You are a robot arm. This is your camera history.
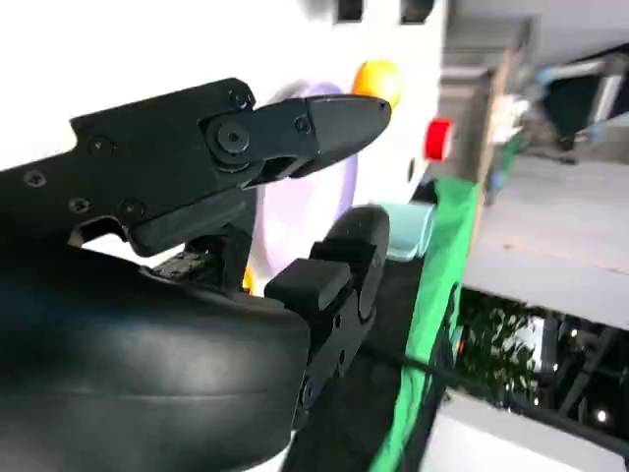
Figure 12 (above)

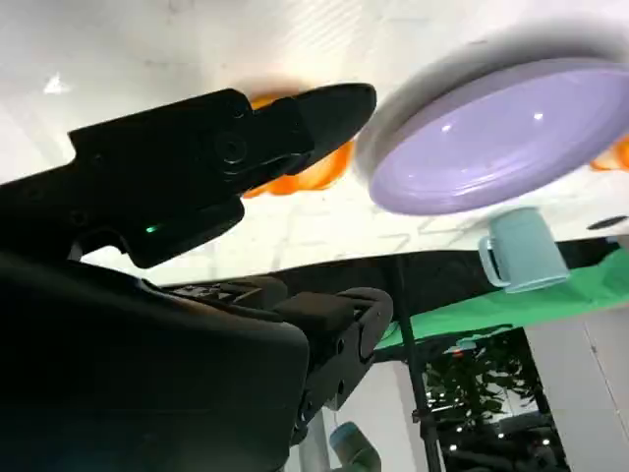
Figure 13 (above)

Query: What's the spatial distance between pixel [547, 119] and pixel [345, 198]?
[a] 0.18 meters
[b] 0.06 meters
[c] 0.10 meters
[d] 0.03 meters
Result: a
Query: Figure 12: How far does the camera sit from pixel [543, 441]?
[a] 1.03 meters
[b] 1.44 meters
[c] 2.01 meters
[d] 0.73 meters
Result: c
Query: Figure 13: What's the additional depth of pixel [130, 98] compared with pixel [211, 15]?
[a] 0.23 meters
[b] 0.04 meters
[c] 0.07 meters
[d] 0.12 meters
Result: b
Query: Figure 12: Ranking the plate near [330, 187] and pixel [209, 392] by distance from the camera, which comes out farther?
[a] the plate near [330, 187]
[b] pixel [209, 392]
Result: a
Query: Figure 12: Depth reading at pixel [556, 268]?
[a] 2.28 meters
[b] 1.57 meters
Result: a
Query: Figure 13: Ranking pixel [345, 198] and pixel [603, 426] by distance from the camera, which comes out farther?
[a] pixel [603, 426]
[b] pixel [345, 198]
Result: a
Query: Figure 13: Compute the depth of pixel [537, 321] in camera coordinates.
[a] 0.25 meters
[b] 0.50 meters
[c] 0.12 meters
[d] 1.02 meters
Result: d
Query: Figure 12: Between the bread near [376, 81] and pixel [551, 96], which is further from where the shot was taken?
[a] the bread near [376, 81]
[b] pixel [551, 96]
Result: b
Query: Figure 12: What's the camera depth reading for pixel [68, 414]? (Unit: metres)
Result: 0.05 meters.
